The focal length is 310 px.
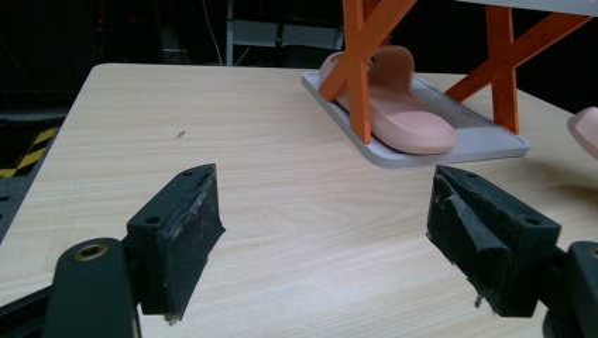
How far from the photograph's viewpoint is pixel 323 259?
0.712 ft

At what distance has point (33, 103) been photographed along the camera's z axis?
1.30m

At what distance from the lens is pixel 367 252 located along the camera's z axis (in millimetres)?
227

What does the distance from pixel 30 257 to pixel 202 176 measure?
0.583 feet

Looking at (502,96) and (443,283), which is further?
(502,96)

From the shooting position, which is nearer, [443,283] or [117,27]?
[443,283]

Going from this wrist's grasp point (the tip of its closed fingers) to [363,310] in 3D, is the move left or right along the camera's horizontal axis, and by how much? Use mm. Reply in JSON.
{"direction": "right", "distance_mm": 30}

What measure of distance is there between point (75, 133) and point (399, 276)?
1.057 feet

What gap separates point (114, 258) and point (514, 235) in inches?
3.36

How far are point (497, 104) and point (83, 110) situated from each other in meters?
0.53

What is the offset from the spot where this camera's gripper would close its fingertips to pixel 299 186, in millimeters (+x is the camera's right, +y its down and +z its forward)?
(-9, 8, 166)

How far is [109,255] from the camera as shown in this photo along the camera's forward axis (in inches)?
2.43

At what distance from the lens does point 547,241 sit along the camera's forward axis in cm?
6.6

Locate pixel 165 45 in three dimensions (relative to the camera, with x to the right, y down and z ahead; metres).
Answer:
(-0.928, -0.861, 2.120)

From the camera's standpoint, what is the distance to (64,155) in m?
0.27

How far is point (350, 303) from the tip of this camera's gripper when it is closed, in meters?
0.11

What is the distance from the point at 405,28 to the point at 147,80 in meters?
1.53

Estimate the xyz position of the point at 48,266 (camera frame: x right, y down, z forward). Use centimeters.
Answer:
(-15.2, 5.9, 18.4)

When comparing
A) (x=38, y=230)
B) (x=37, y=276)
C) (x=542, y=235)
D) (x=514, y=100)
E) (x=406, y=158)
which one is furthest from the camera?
(x=514, y=100)

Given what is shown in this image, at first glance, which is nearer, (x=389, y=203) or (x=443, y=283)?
(x=443, y=283)

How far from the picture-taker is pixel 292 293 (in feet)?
0.63

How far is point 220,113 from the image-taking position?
0.37m

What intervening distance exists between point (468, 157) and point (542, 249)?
329 mm

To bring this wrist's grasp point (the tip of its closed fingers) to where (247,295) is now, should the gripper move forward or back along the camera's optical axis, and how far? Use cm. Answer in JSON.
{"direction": "forward", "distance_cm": 7.4}

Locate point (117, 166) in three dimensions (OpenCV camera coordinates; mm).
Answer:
(-159, -2, 267)

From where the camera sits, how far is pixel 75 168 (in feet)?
0.84

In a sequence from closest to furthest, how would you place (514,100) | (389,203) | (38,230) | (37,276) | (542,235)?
(542,235)
(37,276)
(38,230)
(389,203)
(514,100)
